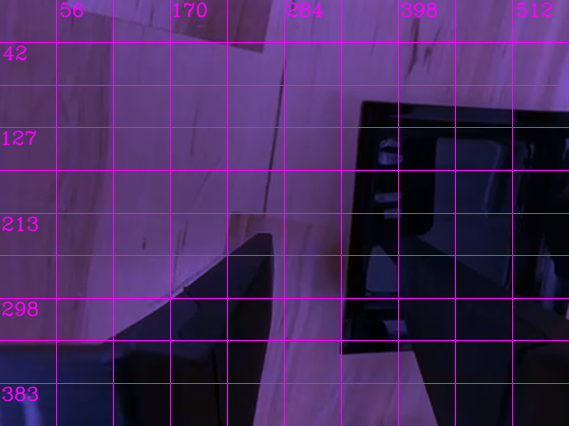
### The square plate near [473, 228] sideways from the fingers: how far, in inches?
right by 1.3 inches

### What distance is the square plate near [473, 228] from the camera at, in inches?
around 4.4 inches

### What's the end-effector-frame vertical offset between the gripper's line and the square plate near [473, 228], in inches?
up by 0.3 inches

